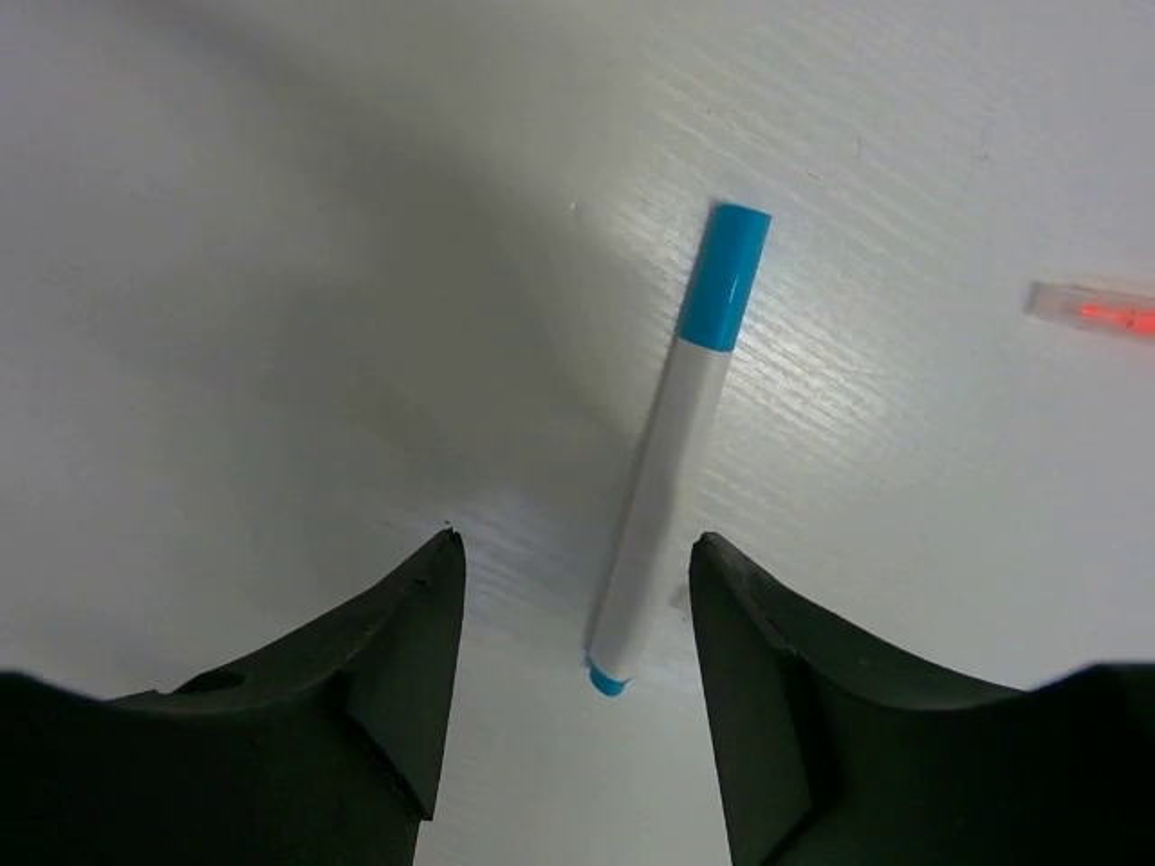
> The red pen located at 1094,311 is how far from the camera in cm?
16.6
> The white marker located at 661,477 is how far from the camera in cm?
17.2
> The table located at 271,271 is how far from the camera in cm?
15.2
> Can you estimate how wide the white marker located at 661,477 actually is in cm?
1.4
